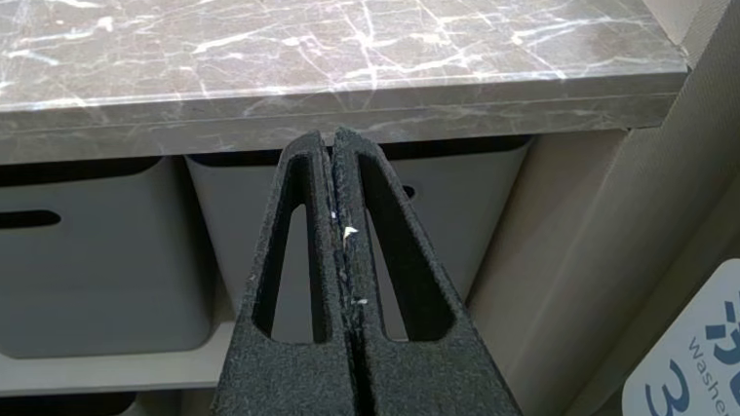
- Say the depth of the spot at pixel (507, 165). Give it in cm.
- I'd say 45.7 cm.
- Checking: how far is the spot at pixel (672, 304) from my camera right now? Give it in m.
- The depth is 0.327 m.
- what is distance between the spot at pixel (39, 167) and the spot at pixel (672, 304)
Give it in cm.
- Approximately 38.5 cm.
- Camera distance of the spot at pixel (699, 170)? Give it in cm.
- Roughly 37.2 cm from the viewpoint.
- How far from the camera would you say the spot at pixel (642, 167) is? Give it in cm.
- It's roughly 36.7 cm from the lens.
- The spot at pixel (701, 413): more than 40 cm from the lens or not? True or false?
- false
